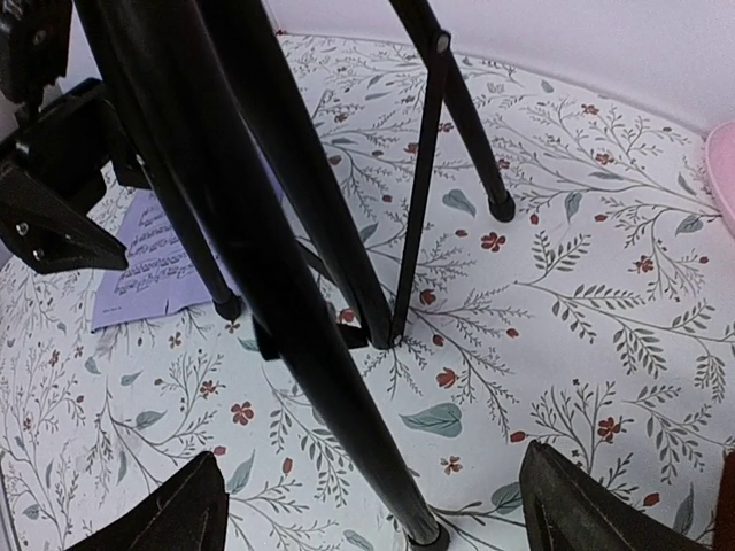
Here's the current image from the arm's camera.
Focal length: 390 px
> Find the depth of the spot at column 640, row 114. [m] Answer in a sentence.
The spot at column 640, row 114 sits 0.294 m from the camera.
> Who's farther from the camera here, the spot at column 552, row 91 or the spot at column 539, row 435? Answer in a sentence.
Of the spot at column 552, row 91 and the spot at column 539, row 435, the more distant from the viewpoint is the spot at column 552, row 91.
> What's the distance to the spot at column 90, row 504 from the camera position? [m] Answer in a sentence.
From the lens, the spot at column 90, row 504 is about 0.210 m away.
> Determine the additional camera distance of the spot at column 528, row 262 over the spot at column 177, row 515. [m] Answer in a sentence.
From the viewpoint, the spot at column 528, row 262 is farther than the spot at column 177, row 515 by approximately 0.173 m.
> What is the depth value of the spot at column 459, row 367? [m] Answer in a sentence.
The spot at column 459, row 367 lies at roughly 0.214 m from the camera.
